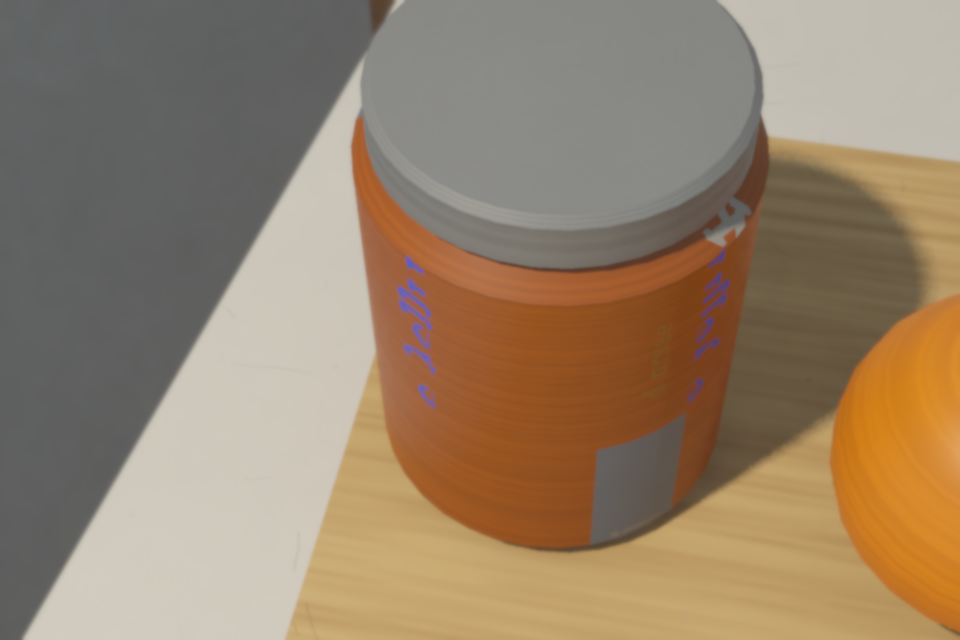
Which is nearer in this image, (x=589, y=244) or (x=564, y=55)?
(x=589, y=244)

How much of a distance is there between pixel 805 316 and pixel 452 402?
0.130 m

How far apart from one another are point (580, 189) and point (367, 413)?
13.6 centimetres

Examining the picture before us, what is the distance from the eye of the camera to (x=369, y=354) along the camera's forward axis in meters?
0.405

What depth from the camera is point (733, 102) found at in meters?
0.289

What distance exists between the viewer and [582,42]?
0.984ft

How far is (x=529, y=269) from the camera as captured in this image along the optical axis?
0.284 meters

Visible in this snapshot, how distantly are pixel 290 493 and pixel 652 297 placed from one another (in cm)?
13.2

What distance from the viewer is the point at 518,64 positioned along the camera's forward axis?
0.973ft

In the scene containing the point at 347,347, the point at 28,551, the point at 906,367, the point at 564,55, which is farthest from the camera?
the point at 28,551

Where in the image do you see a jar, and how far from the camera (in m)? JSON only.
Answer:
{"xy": [557, 252], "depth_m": 0.278}

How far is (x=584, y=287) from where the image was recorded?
0.284m

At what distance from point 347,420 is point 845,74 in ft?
0.648

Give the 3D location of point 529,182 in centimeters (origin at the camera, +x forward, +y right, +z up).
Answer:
(27.7, 0.9, 2.6)

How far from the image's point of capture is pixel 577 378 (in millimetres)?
304

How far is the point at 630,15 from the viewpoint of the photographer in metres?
0.305

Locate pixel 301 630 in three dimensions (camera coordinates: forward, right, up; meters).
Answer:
(0.355, -0.043, -0.074)

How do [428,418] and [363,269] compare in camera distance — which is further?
[363,269]
